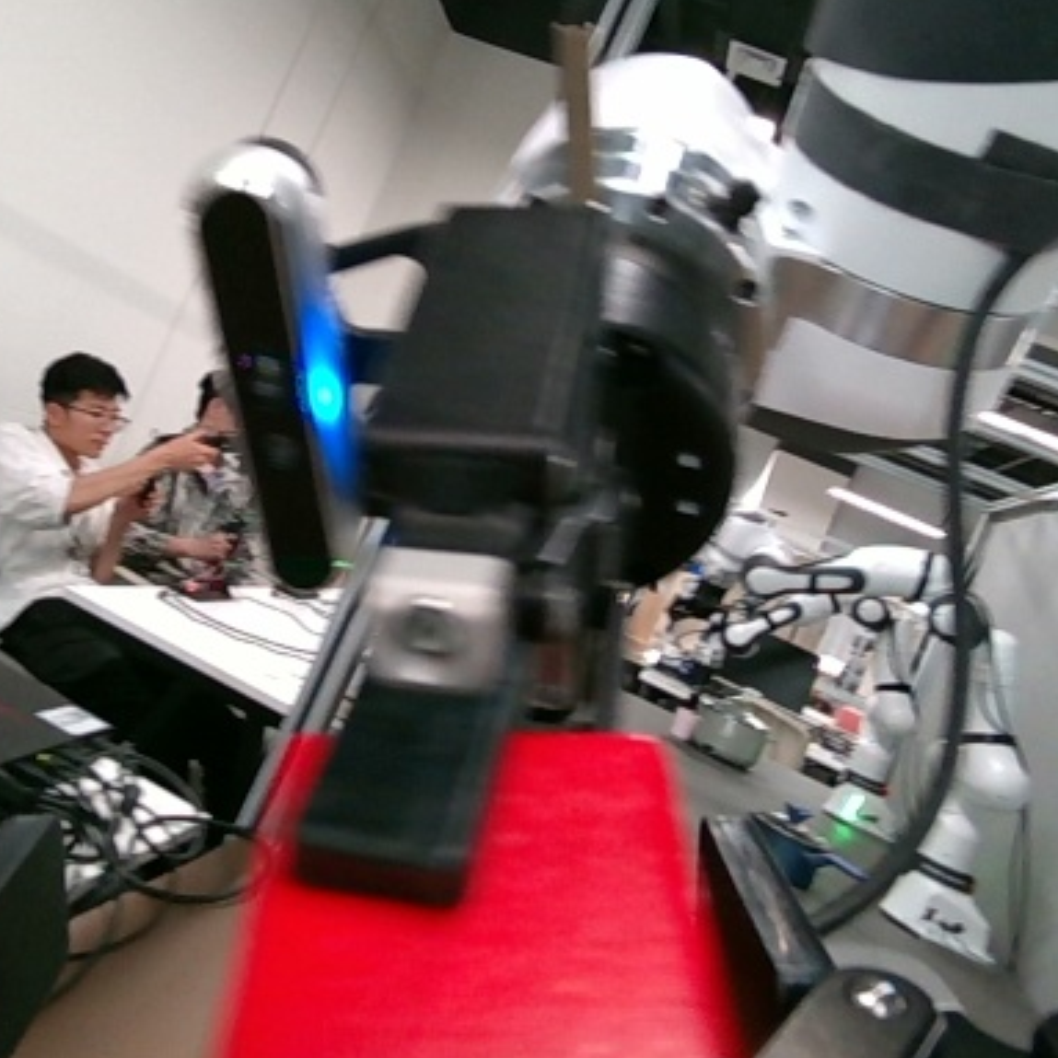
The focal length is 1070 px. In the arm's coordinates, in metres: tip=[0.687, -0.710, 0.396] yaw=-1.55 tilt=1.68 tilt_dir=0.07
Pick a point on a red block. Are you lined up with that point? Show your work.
Red block: pixel (531, 948)
Where the gripper would land, going straight down: (386, 839)
Gap right in the image: about 0.017 m
Gap up in the image: about -0.041 m
Image right, in the arm's axes = (cos(yaw), sin(yaw)) = (cos(-1.55), sin(-1.55)) = (0.021, -1.000)
Image up, in the arm's axes = (-sin(yaw), cos(yaw)) = (1.000, 0.021)
Move = gap right * image right + gap up * image up = 0.017 * (0.021, -1.000) + (-0.041) * (1.000, 0.021) = (-0.041, -0.018) m
New position = tip + move = (0.687, -0.710) + (-0.041, -0.018) = (0.646, -0.728) m
Length of the move = sqrt((-0.041)^2 + (-0.018)^2) = 0.045 m
Lined up (within 0.02 m)? 0.045 >= 0.02, so no
